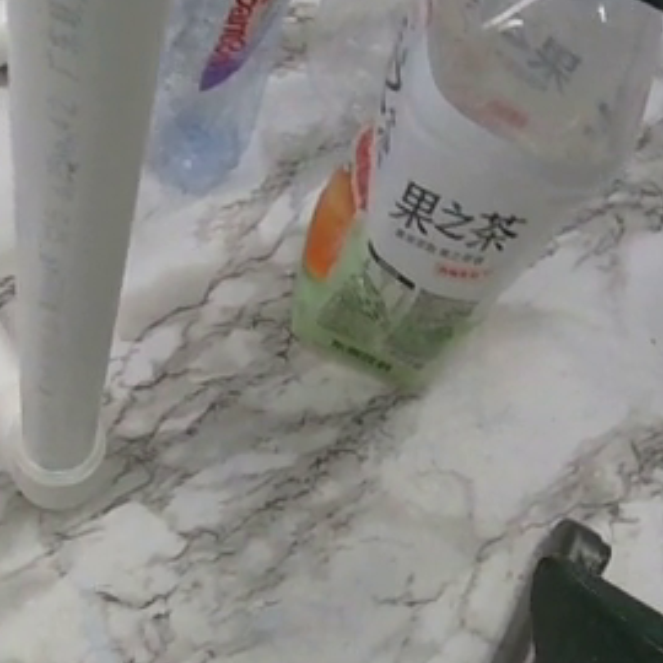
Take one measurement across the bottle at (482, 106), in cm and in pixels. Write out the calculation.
Physical size ≈ 7.4 cm
Edges: (389, 61), (614, 171)
Size in the image = sqrt((614 - 389)^2 + (171 - 61)^2) = 250 px
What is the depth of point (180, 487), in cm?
39.3
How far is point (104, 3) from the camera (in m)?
0.136
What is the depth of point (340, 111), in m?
0.470
